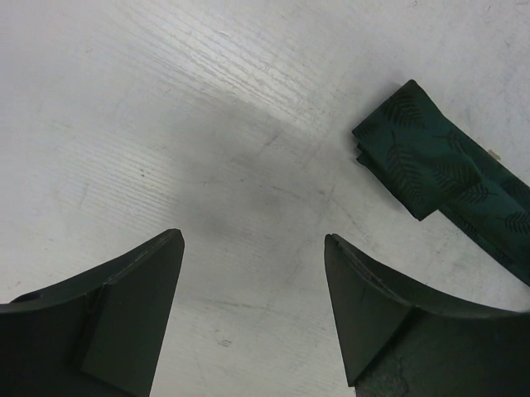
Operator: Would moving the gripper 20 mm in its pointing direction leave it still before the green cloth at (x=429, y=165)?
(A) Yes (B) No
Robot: A
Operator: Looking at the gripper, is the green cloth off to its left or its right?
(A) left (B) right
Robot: B
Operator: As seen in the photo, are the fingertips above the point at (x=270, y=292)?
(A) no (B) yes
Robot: B
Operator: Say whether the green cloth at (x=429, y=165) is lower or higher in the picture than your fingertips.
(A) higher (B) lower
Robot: A
